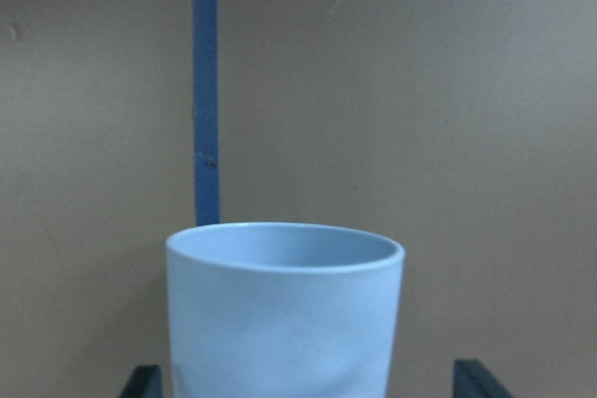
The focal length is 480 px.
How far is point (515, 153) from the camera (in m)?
0.224
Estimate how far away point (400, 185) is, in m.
0.216
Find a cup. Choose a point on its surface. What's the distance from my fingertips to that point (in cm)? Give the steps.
Where the fingertips would meet: pixel (304, 374), depth ≈ 16.0 cm
Cup: pixel (283, 308), depth ≈ 13.1 cm
Ahead = object depth - fingertip depth = 13.1 - 16.0 = -2.9 cm
Right of the fingertips ≈ -0.8 cm
Down from the fingertips ≈ -2.9 cm
Distance = √(ahead² + right² + down²) = √((-2.9)² + (-0.8)² + (-2.9)²) = 4.2 cm
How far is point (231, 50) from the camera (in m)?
0.203
